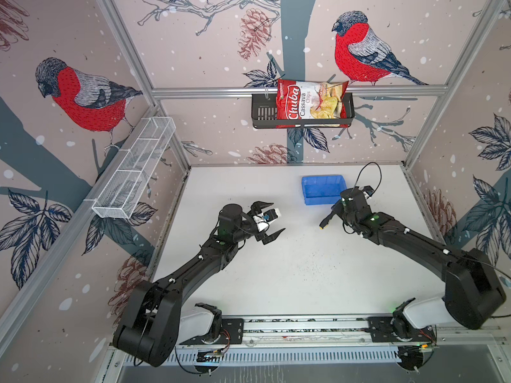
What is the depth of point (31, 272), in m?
0.515
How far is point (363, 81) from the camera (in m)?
0.940
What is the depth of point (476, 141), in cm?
81.2
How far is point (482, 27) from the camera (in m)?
0.769
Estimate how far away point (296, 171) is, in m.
1.258
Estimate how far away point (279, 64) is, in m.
0.898
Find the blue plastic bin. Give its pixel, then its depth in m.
(317, 190), 1.110 m
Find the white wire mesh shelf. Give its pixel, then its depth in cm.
(123, 191), 72.6 cm
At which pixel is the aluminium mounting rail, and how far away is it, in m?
(261, 331), 0.759 m
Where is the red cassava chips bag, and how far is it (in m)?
(297, 99), 0.891 m
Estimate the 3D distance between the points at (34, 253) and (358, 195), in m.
0.797
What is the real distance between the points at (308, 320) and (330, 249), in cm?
26.5
